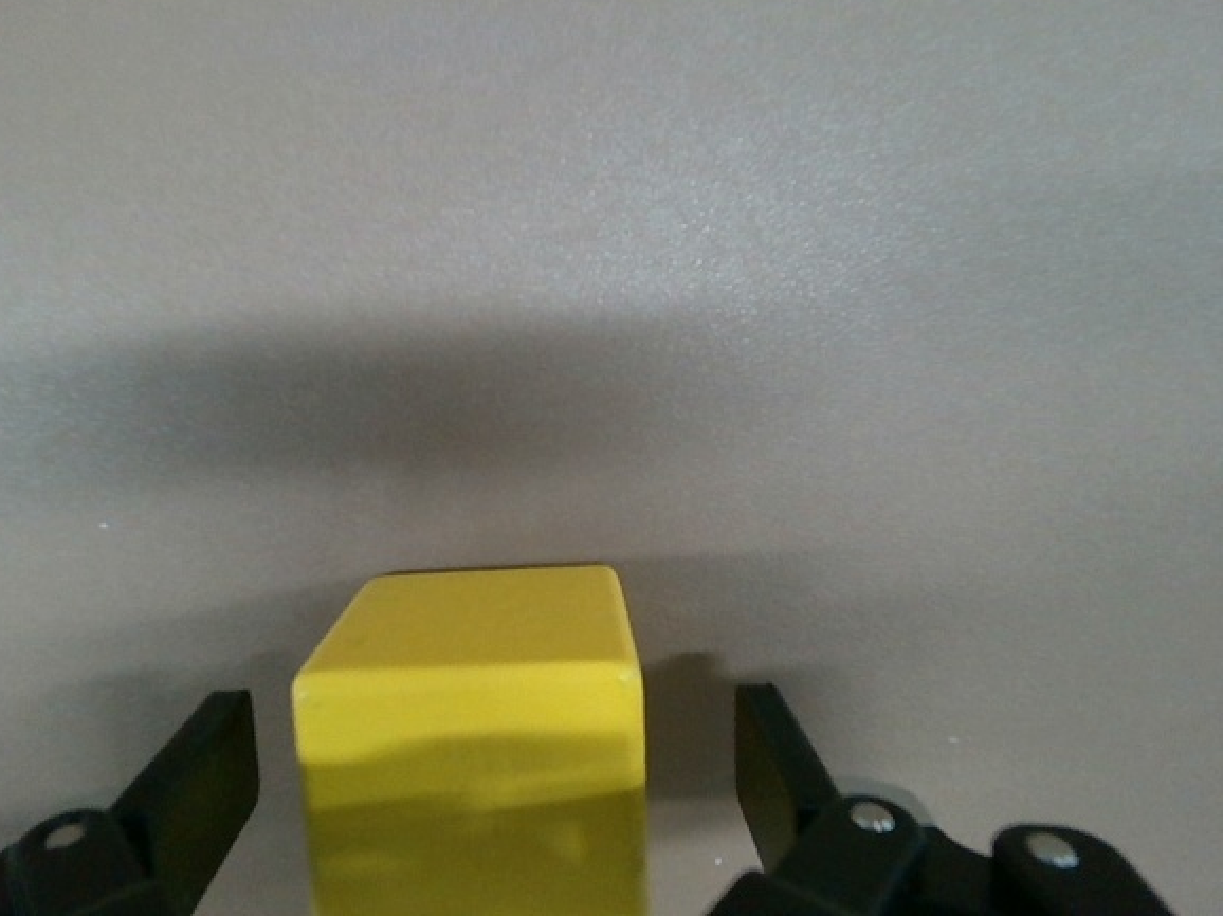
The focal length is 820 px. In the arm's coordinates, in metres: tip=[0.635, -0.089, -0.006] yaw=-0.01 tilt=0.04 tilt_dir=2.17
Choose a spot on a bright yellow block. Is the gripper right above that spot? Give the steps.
Bright yellow block: pixel (468, 705)
Going straight down, the gripper lands at: (497, 709)
Error right in the image: about 0.000 m
Error up in the image: about 0.021 m
Image right, in the arm's axes = (cos(yaw), sin(yaw)) = (cos(-0.01), sin(-0.01)) = (1.000, -0.010)
Image up, in the arm's axes = (-sin(yaw), cos(yaw)) = (0.010, 1.000)
Move = error right * image right + error up * image up = 0.000 * (1.000, -0.010) + 0.021 * (0.010, 1.000) = (0.000, 0.021) m
Goal = tip + move = (0.635, -0.089) + (0.000, 0.021) = (0.635, -0.068) m
Distance to move = sqrt(0.000^2 + 0.021^2) = 0.021 m
Lined up (within 0.02 m)? 0.021 >= 0.02, so no
